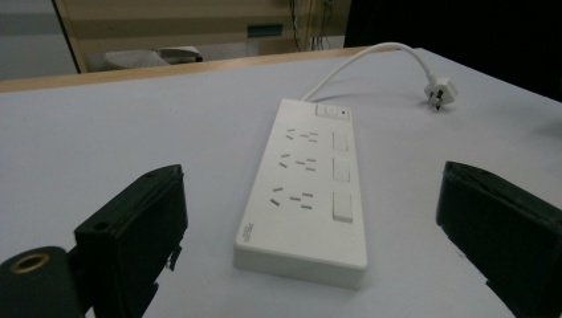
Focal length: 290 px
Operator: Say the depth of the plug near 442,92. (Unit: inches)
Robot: 15.7 inches.
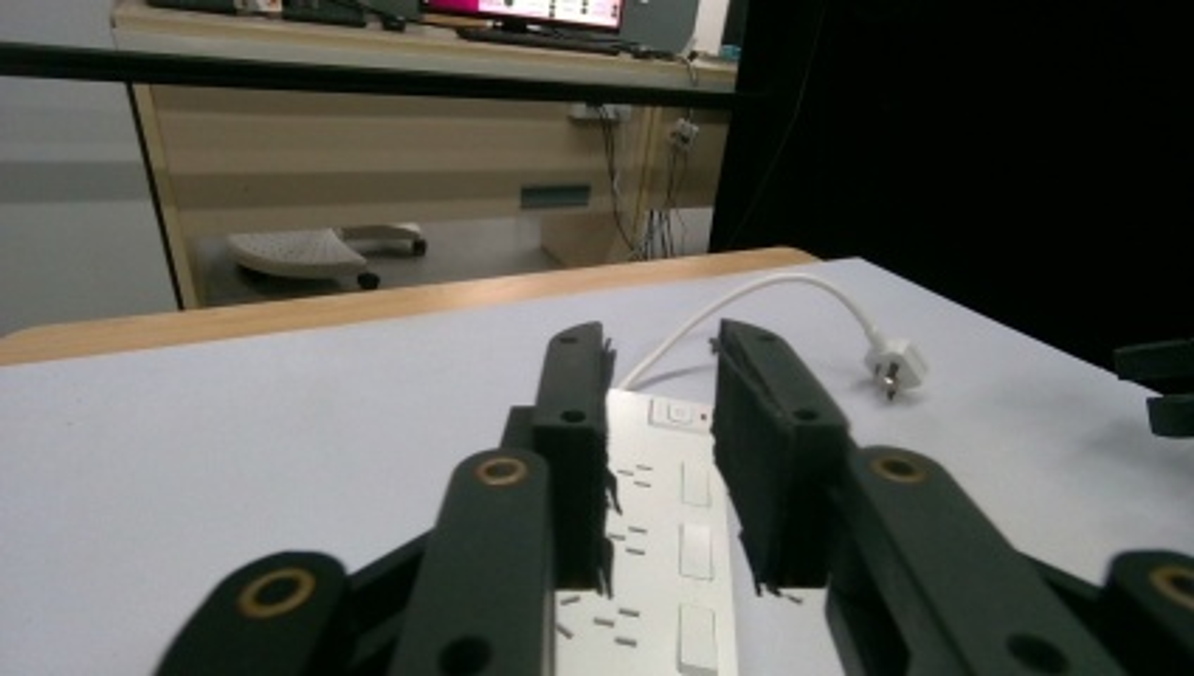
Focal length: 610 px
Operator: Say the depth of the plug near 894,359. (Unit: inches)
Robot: 17.2 inches.
